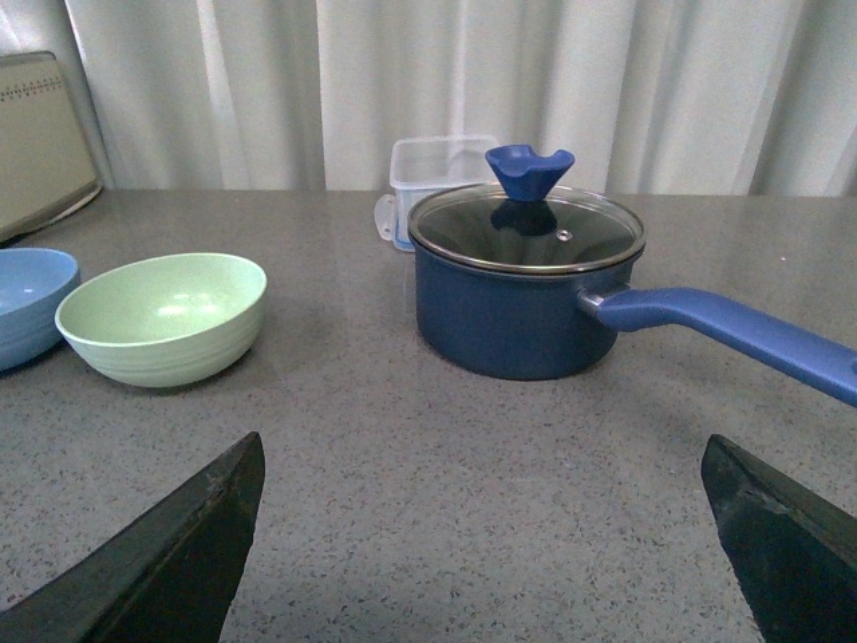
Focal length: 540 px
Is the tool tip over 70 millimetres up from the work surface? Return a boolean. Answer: True
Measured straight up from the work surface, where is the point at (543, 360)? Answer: Approx. 20 millimetres
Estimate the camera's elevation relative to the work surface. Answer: Approx. 222 millimetres
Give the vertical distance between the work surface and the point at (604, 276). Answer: Approx. 80 millimetres
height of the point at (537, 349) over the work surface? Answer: Approx. 29 millimetres
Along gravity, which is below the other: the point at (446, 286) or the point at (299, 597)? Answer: The point at (299, 597)
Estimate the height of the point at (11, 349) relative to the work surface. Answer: Approx. 26 millimetres
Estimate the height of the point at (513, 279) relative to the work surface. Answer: Approx. 82 millimetres
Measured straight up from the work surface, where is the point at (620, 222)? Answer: Approx. 92 millimetres
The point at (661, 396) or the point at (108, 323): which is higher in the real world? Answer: The point at (108, 323)
